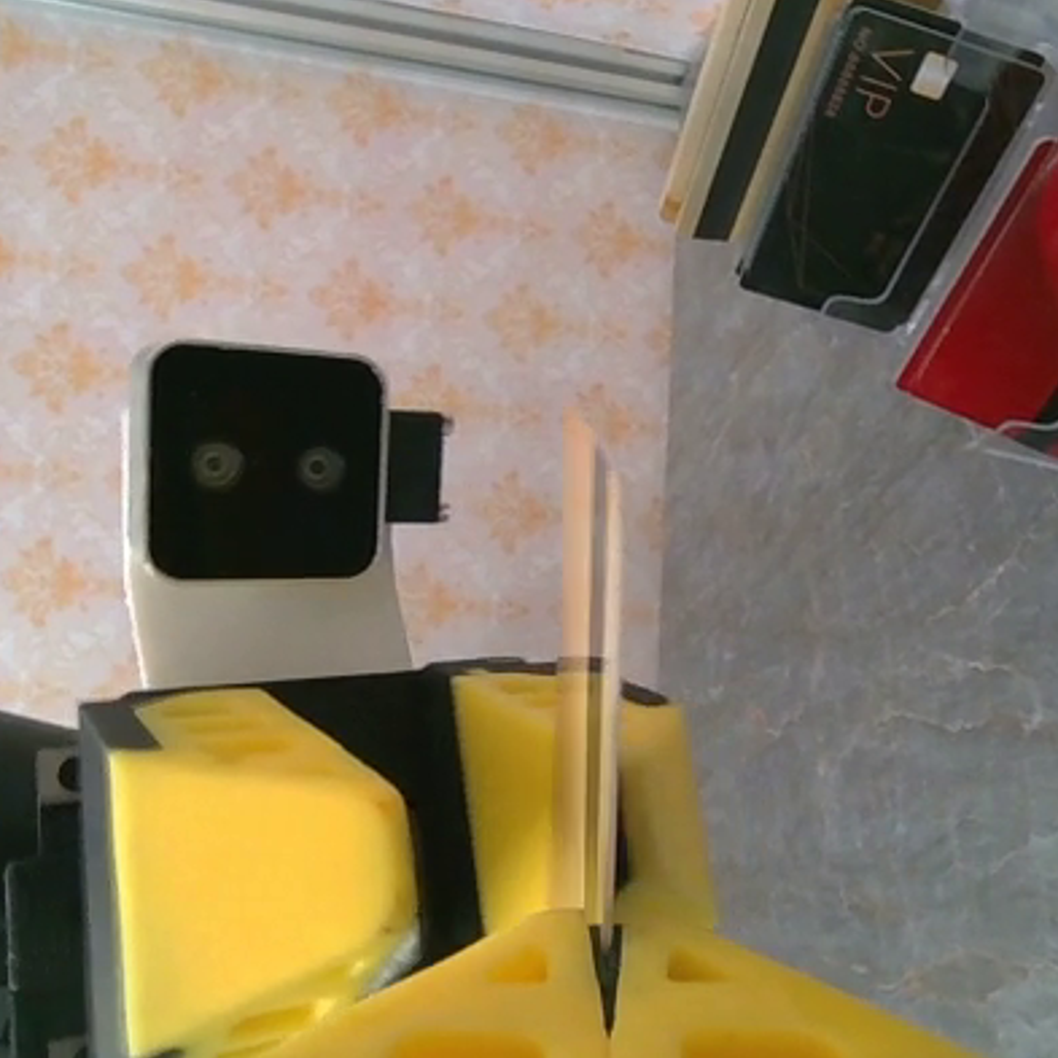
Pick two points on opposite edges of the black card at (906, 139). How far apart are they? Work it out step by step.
Real span ≈ 8.9 cm
Opposite edges: (835, 315), (955, 21)
Span in the image = √((955 - 835)² + (315 - 21)²) = 318 px
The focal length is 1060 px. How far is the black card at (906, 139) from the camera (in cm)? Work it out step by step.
Depth = focal length · real span / span in the image = 1060 · 8.9 / 318 = 29.7 cm
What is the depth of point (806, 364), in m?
0.516
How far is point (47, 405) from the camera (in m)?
0.688
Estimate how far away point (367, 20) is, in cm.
72.9
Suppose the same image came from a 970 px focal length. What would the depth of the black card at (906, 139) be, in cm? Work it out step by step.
Depth = focal length · real span / span in the image = 970 · 8.9 / 318 = 27.1 cm
